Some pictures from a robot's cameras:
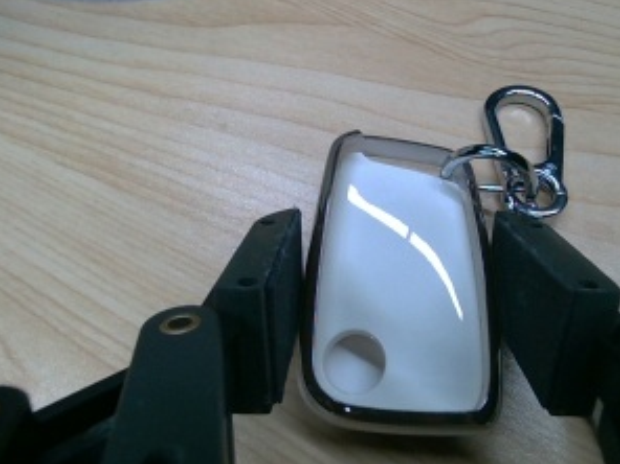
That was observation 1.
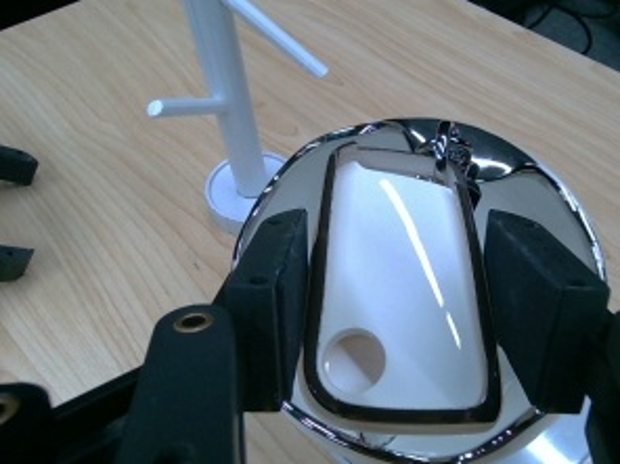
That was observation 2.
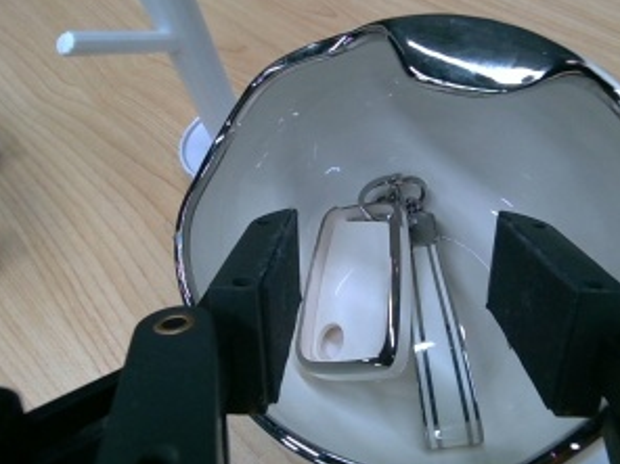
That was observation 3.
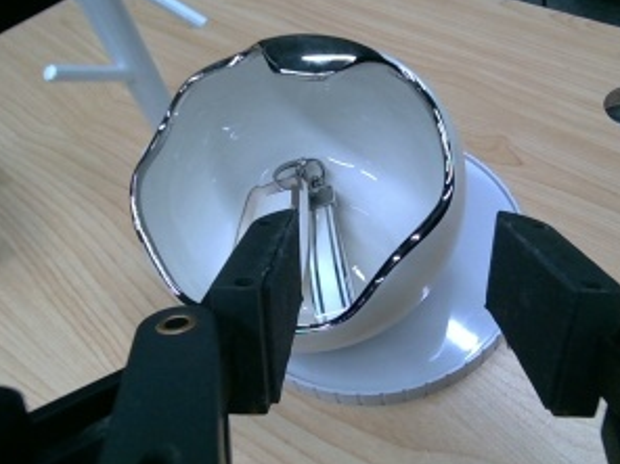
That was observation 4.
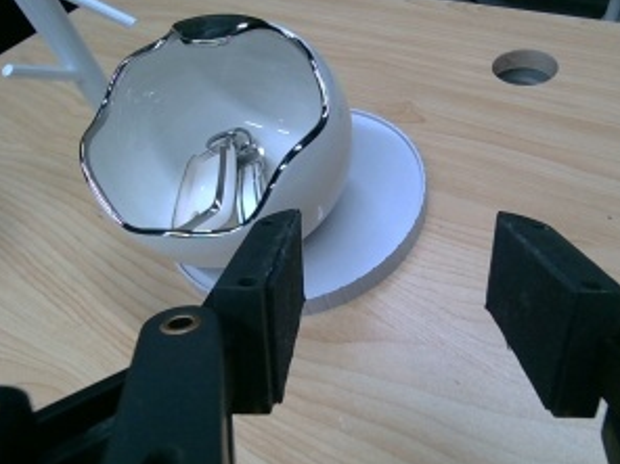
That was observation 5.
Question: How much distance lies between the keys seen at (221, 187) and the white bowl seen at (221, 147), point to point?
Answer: 3.8 centimeters

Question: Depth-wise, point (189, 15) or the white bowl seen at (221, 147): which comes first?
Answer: the white bowl seen at (221, 147)

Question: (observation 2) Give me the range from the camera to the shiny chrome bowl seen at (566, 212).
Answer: 14.7 centimeters

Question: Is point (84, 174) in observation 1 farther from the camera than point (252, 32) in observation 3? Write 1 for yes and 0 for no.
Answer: 0

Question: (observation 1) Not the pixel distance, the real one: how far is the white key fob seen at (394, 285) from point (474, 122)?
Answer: 6.8 centimeters

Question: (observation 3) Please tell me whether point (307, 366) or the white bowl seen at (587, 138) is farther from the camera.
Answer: point (307, 366)

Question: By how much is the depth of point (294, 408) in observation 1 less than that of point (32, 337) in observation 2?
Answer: 16.1 centimeters

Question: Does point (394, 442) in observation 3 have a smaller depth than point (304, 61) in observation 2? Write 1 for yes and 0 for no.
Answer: 1

